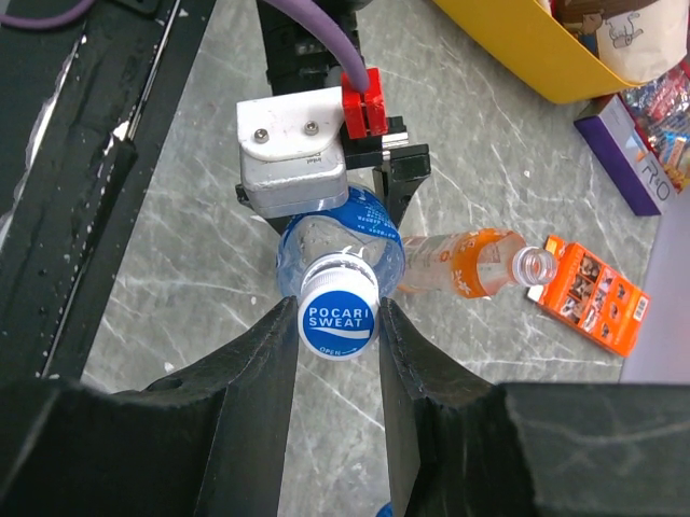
If the wrist rolled 180 degrees so the camera is upside down, would the blue-labelled bottle @ (341,255) show up to the right or left of the orange bottle @ (472,264)?
right
If the blue-and-white cap @ (339,301) slides left in the image, does the sideways gap between it and the orange bottle @ (472,264) get smaller?
no
Sorting items by how far they are from the camera, farthest first, does the blue-and-white cap @ (339,301) come after the orange bottle @ (472,264)?
yes
